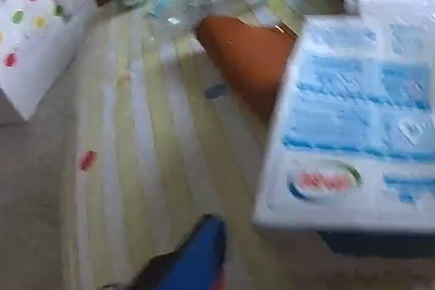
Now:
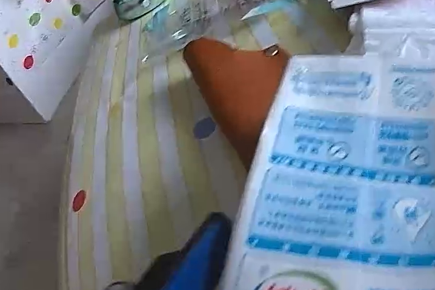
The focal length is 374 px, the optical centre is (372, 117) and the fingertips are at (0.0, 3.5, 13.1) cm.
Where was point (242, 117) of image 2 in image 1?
[256, 74]
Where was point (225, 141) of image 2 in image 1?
[237, 98]
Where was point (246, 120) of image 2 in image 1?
[260, 77]
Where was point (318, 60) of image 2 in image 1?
[329, 19]
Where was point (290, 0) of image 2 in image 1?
out of view
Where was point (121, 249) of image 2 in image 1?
[134, 199]
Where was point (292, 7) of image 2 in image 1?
out of view
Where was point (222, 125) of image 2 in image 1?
[234, 85]
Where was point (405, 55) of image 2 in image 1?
[398, 21]
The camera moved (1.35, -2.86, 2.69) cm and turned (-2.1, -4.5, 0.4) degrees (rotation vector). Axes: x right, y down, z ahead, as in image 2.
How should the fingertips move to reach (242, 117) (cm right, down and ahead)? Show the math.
In image 1: (256, 74)
Lens distortion: small
Without the rotation = (256, 74) rotated by (2.1, 4.5, -0.4) degrees = (287, 62)
Shift in y = 62 − 117 = -55 px
Pixels from centre = 62 − 117 = -55 px
Depth = (focal length × move down − pixels from centre × move ahead) ÷ shift = (374 × (-2.86) − (-55) × 2.69) ÷ (-55) = (-1069.64 − (-147.95)) ÷ (-55) = -921.69 ÷ (-55) = 16.8 cm
Right of the camera ≈ -6.1 cm
Down from the camera ≈ 0.0 cm
From the fingertips = (right, down, depth) − fingertips = (-6.1, 0.0, 16.8) − (0.0, 3.5, 13.1) = (-6.1, -3.5, 3.7) cm
Between the fingers? no
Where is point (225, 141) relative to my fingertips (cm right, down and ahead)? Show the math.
In image 1: (237, 98)
Lens distortion: small
Without the rotation = (237, 98) rotated by (2.1, 4.5, -0.4) degrees = (269, 86)
Shift in y = 86 − 141 = -55 px
Pixels from centre = 86 − 117 = -31 px
Depth = (focal length × move down − pixels from centre × move ahead) ÷ shift = (374 × (-2.86) − (-31) × 2.69) ÷ (-55) = (-1069.64 − (-83.39)) ÷ (-55) = -986.25 ÷ (-55) = 17.9 cm
Right of the camera ≈ -7.5 cm
Down from the camera ≈ 1.2 cm
From the fingertips = (right, down, depth) − fingertips = (-7.5, 1.2, 17.9) − (0.0, 3.5, 13.1) = (-7.5, -2.3, 4.8) cm
Between the fingers? no
